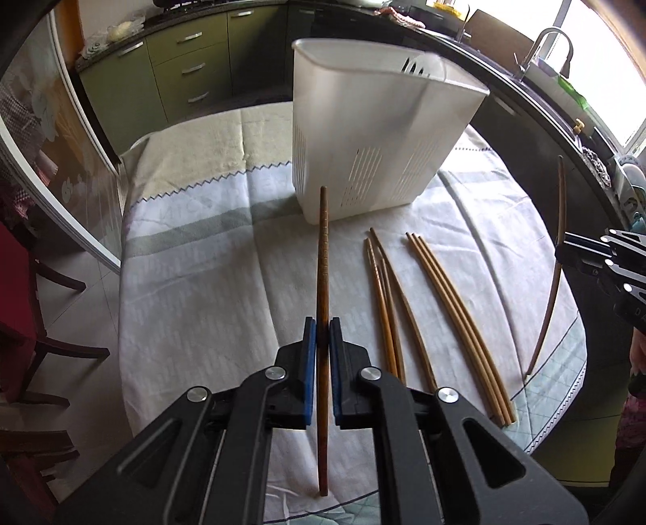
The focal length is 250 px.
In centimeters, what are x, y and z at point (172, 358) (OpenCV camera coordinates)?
(-12.4, 7.9, 17.0)

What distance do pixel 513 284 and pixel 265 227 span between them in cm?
29.5

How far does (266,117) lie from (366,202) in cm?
20.7

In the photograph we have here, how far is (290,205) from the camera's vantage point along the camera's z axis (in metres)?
0.242

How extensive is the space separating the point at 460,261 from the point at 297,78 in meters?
0.231

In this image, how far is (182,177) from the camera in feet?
0.805

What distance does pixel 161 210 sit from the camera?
0.225 m

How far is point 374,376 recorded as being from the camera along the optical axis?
0.248ft

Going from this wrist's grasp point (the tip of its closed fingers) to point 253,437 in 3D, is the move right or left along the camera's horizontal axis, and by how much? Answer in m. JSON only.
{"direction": "left", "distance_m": 0.017}

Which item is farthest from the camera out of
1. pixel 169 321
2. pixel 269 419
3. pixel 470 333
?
pixel 470 333

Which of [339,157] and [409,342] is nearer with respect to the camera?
[339,157]

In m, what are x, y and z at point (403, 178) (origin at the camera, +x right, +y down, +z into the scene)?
(0.074, -0.077, 0.205)

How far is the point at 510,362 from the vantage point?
19.8 cm

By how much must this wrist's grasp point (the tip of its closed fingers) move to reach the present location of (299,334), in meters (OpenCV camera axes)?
(-0.017, 0.021, 0.063)

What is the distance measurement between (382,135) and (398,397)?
0.151 metres

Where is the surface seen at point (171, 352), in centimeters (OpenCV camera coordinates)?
(-12.6, 7.4, 17.2)

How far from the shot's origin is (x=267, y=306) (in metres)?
0.200

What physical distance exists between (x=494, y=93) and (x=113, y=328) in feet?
5.656

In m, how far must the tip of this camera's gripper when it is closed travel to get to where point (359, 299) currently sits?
0.088

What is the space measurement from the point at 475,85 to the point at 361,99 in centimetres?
11.4

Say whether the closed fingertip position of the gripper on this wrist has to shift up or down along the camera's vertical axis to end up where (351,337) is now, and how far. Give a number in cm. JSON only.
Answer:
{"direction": "down", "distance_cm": 2.5}

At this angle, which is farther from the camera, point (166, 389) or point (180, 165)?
point (180, 165)

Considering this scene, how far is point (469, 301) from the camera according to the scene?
0.222 metres

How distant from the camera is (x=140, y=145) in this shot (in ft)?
0.902

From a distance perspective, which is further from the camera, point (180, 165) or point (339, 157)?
point (180, 165)

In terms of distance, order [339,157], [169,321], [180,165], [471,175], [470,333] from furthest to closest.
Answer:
1. [471,175]
2. [180,165]
3. [470,333]
4. [169,321]
5. [339,157]

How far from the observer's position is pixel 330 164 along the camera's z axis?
16.2cm
